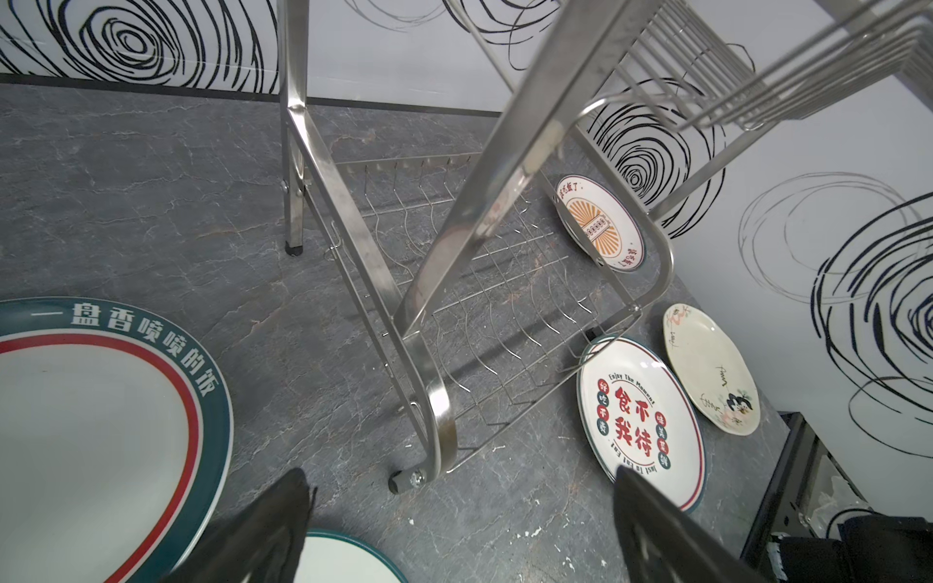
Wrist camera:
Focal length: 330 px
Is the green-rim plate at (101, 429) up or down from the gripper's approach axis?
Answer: down
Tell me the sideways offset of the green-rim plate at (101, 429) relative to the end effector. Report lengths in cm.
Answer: 22.9 centimeters to the left
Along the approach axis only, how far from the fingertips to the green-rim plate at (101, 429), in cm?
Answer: around 9.1 centimeters
